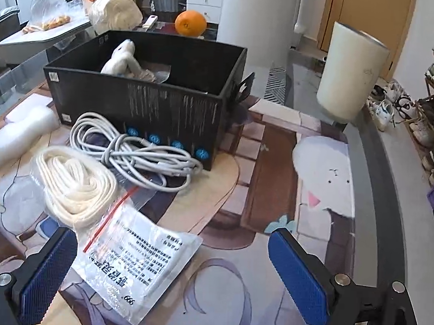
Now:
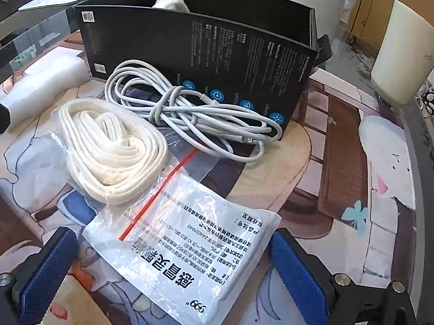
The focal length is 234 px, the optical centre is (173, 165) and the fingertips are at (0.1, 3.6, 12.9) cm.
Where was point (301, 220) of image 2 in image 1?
[224, 235]
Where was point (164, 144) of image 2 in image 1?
[114, 181]
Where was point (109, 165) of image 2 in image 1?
[74, 199]
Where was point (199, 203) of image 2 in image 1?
[137, 227]
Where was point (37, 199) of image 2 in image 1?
[21, 224]
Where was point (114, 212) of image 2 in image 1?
[79, 233]
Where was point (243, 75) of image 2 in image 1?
[170, 122]
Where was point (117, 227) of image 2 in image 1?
[80, 244]
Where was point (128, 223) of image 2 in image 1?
[88, 241]
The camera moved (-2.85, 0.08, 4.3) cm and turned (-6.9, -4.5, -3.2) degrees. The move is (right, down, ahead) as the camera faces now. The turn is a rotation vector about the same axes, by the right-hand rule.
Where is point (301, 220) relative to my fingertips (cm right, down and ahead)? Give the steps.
Match in image 1: (224, 235)
Lens distortion: too large to triangulate
Depth by eye ≈ 12.1 cm
Right of the camera ≈ 7.6 cm
Down from the camera ≈ 3.2 cm
From the fingertips = (right, down, depth) - fingertips = (7.6, 3.2, 12.1) - (0.1, 3.6, 12.9) = (7.5, -0.4, -0.8) cm
Would closing now pinch that exact spot? no
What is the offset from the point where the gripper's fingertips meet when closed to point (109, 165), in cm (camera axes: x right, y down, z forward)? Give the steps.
Match in image 1: (74, 199)
Lens distortion: too large to triangulate
Depth by eye ≈ 11.9 cm
Right of the camera = (x - centre x) * depth / focal length = (109 - 173) * 11.9 / 234 = -3.3 cm
Down from the camera = (y - centre y) * depth / focal length = (165 - 165) * 11.9 / 234 = 0.0 cm
From the fingertips = (right, down, depth) - fingertips = (-3.3, 0.0, 11.9) - (0.1, 3.6, 12.9) = (-3.4, -3.6, -1.0) cm
Would closing now pinch that exact spot? no
